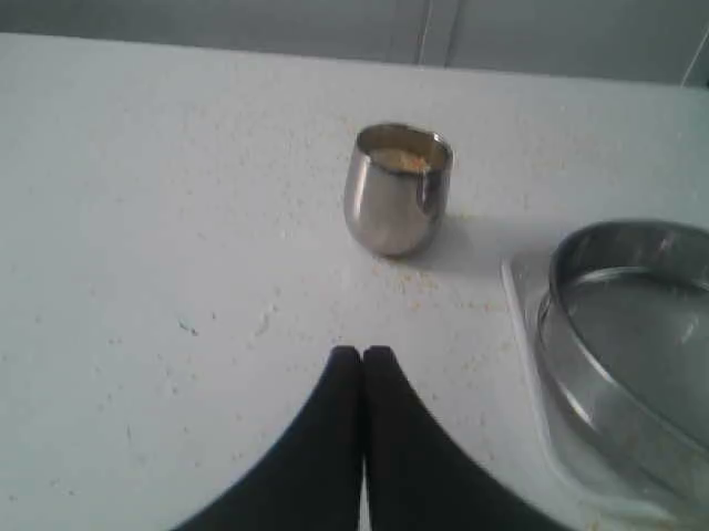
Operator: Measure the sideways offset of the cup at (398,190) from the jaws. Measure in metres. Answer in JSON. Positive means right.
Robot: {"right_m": 0.027}
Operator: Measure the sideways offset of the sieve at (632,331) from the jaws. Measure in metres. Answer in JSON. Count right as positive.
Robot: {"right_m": 0.174}
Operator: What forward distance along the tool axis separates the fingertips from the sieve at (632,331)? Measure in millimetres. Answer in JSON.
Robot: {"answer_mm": 203}
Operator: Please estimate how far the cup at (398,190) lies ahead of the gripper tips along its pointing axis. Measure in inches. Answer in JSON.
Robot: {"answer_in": 9.5}
